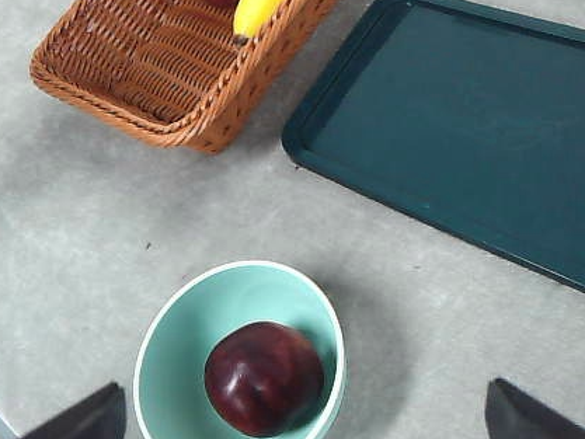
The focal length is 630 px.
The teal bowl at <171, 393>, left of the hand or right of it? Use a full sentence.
In this image, the teal bowl at <171, 393> sits on the gripper's left.

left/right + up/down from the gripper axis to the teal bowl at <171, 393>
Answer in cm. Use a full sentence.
The sideways and vertical offset from the gripper's axis to the teal bowl at <171, 393> is 7.6cm to the left and 13.2cm down.

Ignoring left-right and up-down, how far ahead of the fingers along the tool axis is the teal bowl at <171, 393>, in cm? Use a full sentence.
To be level with the teal bowl at <171, 393>, the gripper must still advance 19.7cm.

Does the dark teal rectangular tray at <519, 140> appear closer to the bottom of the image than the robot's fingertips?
No.

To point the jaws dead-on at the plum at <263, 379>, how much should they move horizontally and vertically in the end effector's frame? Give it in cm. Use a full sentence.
To center the plum at <263, 379> on the tool axis, the gripper moves 2.2cm to the left and 10.3cm down.

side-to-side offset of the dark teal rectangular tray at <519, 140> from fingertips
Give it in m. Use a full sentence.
Seen from the wrist camera, the dark teal rectangular tray at <519, 140> is offset from the fingertips by 0.133m to the right.

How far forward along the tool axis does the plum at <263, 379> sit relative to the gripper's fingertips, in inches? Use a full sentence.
Only counting the approach direction, the plum at <263, 379> is forward of the fingertip plane by 6.5in.

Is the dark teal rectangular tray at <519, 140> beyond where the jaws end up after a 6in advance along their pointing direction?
Yes

